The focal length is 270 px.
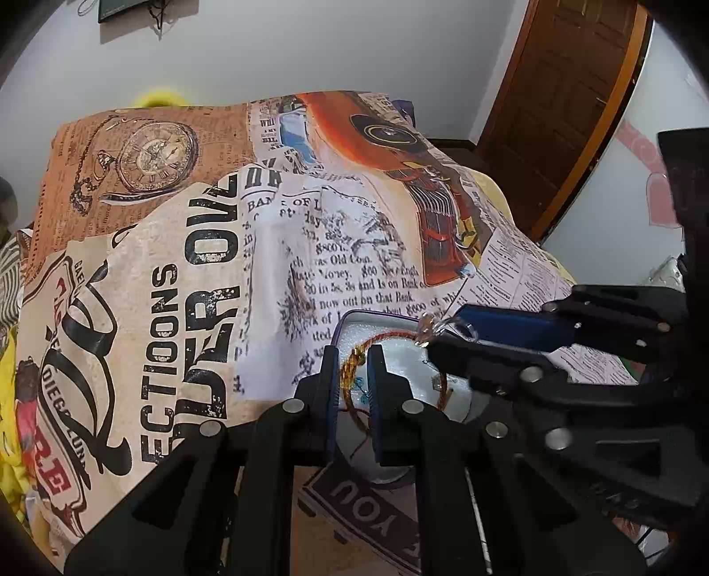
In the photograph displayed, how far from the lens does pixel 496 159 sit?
1668 millimetres

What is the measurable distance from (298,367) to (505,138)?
2064 mm

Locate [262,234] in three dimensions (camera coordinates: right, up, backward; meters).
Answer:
(-0.064, 0.035, -0.176)

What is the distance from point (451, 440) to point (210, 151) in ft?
1.346

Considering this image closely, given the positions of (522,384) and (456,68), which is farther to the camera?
(456,68)

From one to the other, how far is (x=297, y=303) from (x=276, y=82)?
1.206 m

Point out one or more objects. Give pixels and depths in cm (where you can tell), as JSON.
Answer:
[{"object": "small open tin", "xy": [355, 317], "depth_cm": 16.2}, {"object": "brown door", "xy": [563, 111]}, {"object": "ring", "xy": [428, 328]}, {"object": "newspaper-print cloth", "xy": [177, 266], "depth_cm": 16.2}]

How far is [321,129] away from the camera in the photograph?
1.490 ft

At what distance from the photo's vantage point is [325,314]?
181 mm

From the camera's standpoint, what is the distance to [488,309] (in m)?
0.121

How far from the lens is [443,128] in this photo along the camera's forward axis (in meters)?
1.619

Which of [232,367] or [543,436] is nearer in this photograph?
[543,436]

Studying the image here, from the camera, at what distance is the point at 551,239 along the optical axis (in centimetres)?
100.9

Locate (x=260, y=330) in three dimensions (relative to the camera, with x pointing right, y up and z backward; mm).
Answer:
(-54, -25, -147)

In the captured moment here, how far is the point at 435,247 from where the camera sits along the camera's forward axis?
238mm

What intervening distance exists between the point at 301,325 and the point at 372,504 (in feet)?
0.391

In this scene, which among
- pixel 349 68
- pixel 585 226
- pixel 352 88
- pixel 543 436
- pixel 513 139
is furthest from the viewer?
pixel 513 139

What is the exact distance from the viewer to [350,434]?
0.121 meters
